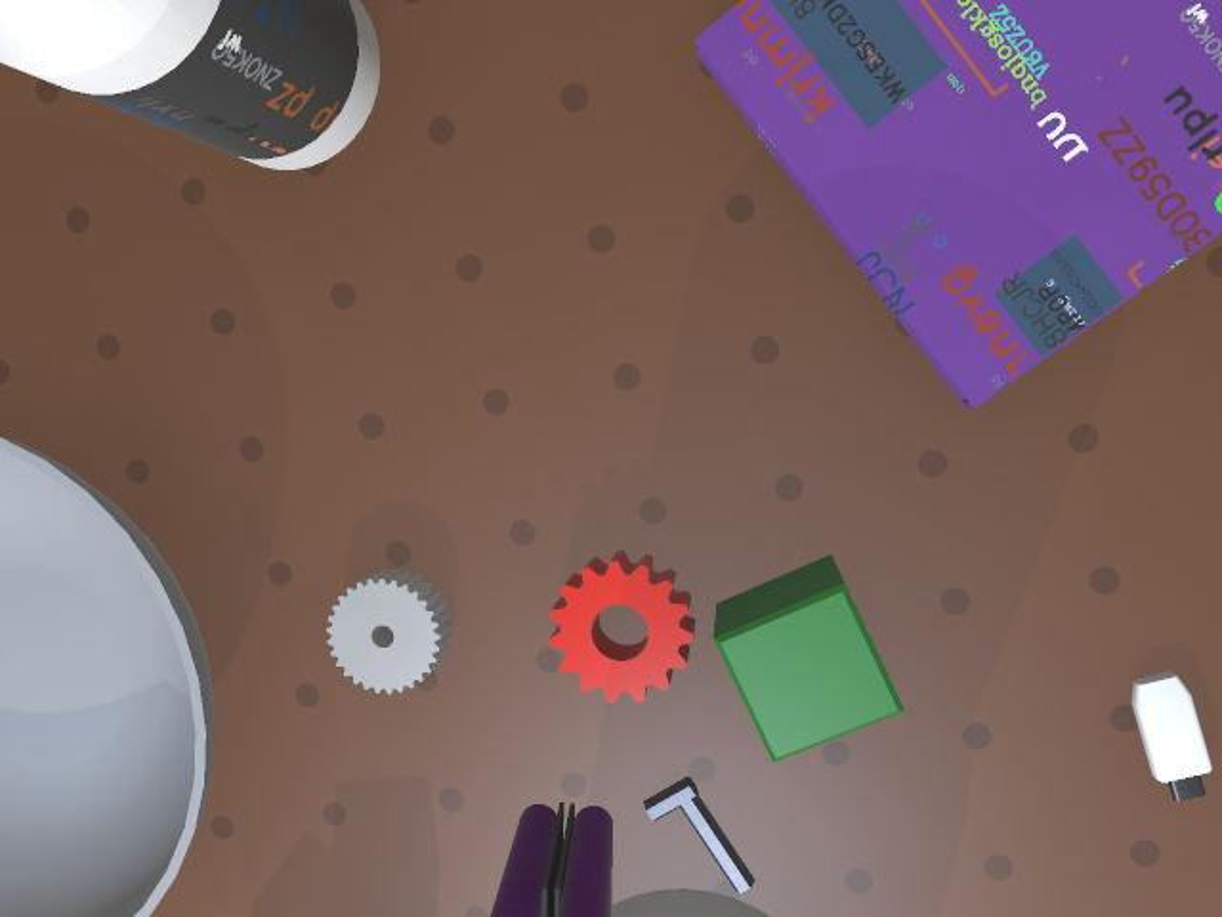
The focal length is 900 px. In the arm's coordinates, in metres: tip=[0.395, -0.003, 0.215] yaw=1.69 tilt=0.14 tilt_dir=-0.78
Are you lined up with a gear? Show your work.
Gear: at (613, 656)
Where the gripper would land: (643, 634)
Error right in the picture ≈ -0.007 m
Error up in the picture ≈ -0.003 m
Picture right, in the arm's axes = (cos(yaw), sin(yaw)) = (cos(1.69), sin(1.69)) = (-0.119, 0.993)
Picture up, in the arm's axes = (-sin(yaw), cos(yaw)) = (-0.993, -0.119)
Move = error right · picture right + error up · picture up = -0.007 · (-0.119, 0.993) + (-0.003) · (-0.993, -0.119) = (0.004, -0.007) m
Target = tip + move = (0.395, -0.003) + (0.004, -0.007) = (0.399, -0.010) m
Distance to move = √(0.004² + (-0.007)²) = 0.008 m
Lined up (within 0.02 m)? 0.008 < 0.02, so yes
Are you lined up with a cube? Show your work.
Cube: at (802, 660)
Where the gripper would land: (643, 634)
Error right in the picture ≈ 0.043 m
Error up in the picture ≈ 0.007 m, after correcting for the viewing angle (in raw pixels, the point is below the landing spot)
Picture right, in the arm's axes = (cos(yaw), sin(yaw)) = (cos(1.69), sin(1.69)) = (-0.119, 0.993)
Picture up, in the arm's axes = (-sin(yaw), cos(yaw)) = (-0.993, -0.119)
Move = error right · picture right + error up · picture up = 0.043 · (-0.119, 0.993) + 0.007 · (-0.993, -0.119) = (-0.012, 0.042) m
Target = tip + move = (0.395, -0.003) + (-0.012, 0.042) = (0.383, 0.039) m
Distance to move = √((-0.012)² + 0.042²) = 0.044 m
Lined up (within 0.02 m)? 0.044 ≥ 0.02, so no
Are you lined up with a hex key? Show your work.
Hex key: at (703, 828)
Where the gripper would land: (643, 634)
Error right in the picture ≈ 0.019 m
Error up in the picture ≈ -0.055 m
Picture right, in the arm's axes = (cos(yaw), sin(yaw)) = (cos(1.69), sin(1.69)) = (-0.119, 0.993)
Picture up, in the arm's axes = (-sin(yaw), cos(yaw)) = (-0.993, -0.119)
Move = error right · picture right + error up · picture up = 0.019 · (-0.119, 0.993) + (-0.055) · (-0.993, -0.119) = (0.052, 0.025) m
Target = tip + move = (0.395, -0.003) + (0.052, 0.025) = (0.447, 0.022) m
Distance to move = √(0.052² + 0.025²) = 0.058 m
Lined up (within 0.02 m)? 0.058 ≥ 0.02, so no
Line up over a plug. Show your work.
Plug: at (1171, 734)
Where the gripper would land: (643, 634)
Error right in the picture ≈ 0.143 m
Error up in the picture ≈ -0.017 m
Picture right, in the arm's axes = (cos(yaw), sin(yaw)) = (cos(1.69), sin(1.69)) = (-0.119, 0.993)
Picture up, in the arm's axes = (-sin(yaw), cos(yaw)) = (-0.993, -0.119)
Move = error right · picture right + error up · picture up = 0.143 · (-0.119, 0.993) + (-0.017) · (-0.993, -0.119) = (0.000, 0.144) m
Target = tip + move = (0.395, -0.003) + (0.000, 0.144) = (0.395, 0.141) m
Distance to move = √(0.000² + 0.144²) = 0.144 m
Lined up before the move (within 0.02 m)? 0.144 ≥ 0.02, so no
